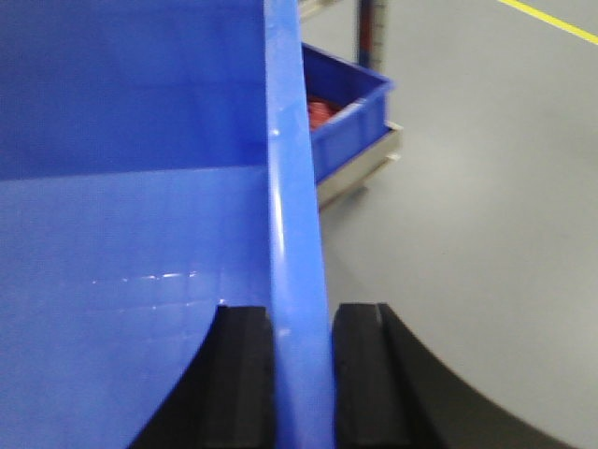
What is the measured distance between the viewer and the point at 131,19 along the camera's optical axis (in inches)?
10.87

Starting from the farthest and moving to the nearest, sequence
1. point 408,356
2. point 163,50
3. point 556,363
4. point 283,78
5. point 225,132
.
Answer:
point 556,363
point 225,132
point 163,50
point 283,78
point 408,356

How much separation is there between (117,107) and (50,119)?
0.04 meters

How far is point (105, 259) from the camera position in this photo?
0.31m

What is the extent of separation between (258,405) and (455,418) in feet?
0.11

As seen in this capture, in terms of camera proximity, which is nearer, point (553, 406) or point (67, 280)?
point (67, 280)

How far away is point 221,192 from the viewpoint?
0.34 m

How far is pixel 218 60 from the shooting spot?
261mm

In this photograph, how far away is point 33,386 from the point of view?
0.880 ft

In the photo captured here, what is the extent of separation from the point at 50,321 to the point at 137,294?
5.3 cm

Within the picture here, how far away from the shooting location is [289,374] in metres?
0.11

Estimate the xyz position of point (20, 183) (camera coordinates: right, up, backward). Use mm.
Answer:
(-200, 19, -337)

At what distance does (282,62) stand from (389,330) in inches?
3.72

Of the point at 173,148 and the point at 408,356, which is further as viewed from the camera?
the point at 173,148

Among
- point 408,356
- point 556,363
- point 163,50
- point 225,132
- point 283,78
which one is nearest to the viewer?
point 408,356

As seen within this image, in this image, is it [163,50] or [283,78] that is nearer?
[283,78]

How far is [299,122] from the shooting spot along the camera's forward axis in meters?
0.14

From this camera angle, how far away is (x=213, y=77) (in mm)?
269

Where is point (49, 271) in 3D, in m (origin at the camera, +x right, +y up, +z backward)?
(-0.163, -0.041, -0.308)

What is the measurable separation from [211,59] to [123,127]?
8.5 cm

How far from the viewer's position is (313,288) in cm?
10.6

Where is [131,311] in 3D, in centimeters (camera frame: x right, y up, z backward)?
(-10.4, -6.4, -29.2)

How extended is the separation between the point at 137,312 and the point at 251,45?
0.582ft
